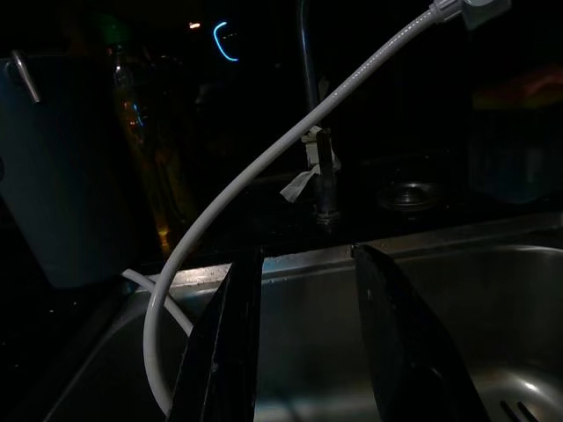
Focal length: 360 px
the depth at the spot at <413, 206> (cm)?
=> 42.5
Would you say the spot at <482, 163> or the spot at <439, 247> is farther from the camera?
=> spot at <482, 163>
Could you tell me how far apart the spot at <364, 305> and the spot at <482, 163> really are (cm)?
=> 42.1
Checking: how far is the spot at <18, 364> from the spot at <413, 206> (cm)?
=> 43.4
